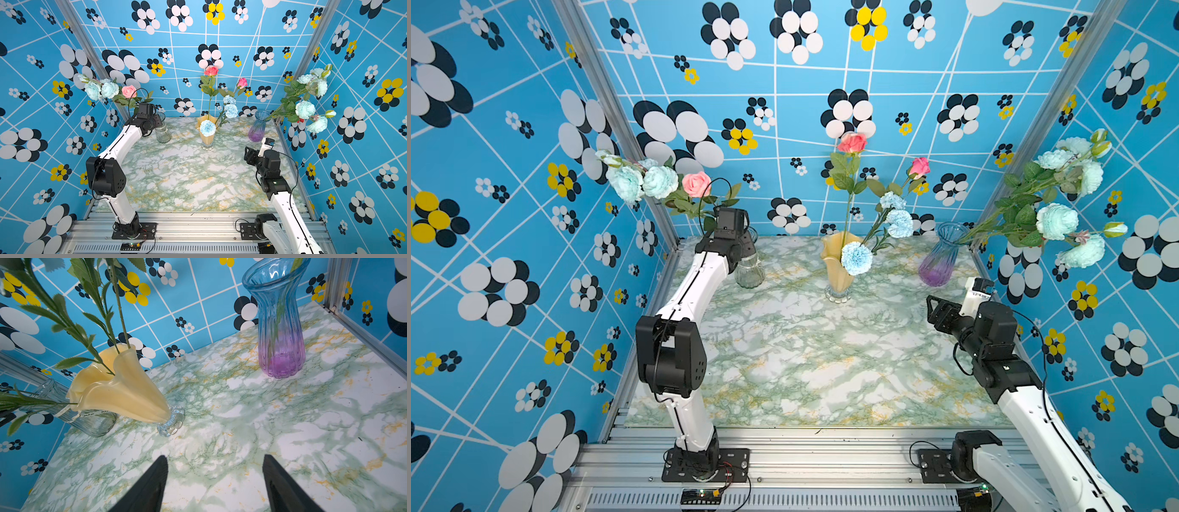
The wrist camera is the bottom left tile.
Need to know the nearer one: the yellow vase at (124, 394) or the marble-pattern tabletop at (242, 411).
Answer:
The yellow vase
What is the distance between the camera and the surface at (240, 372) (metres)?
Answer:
0.425 metres
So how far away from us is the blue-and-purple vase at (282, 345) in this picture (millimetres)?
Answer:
306 millimetres
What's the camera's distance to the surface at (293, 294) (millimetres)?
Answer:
239 millimetres
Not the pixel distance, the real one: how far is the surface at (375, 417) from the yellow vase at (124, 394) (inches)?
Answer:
17.6 inches
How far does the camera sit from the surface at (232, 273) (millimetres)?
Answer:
422 millimetres
